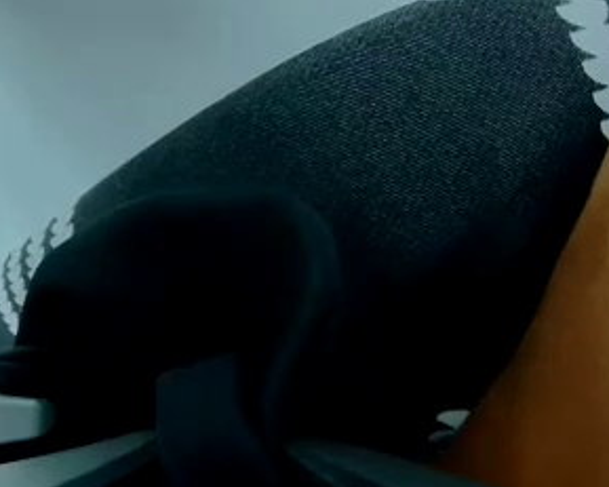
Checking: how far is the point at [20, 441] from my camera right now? 4.5 in
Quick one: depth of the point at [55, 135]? 10.1 in
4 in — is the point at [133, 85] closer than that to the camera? no
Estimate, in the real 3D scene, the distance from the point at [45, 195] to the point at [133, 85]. 6.7 in
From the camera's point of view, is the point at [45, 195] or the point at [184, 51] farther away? the point at [45, 195]
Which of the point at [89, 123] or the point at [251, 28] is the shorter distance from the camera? the point at [251, 28]
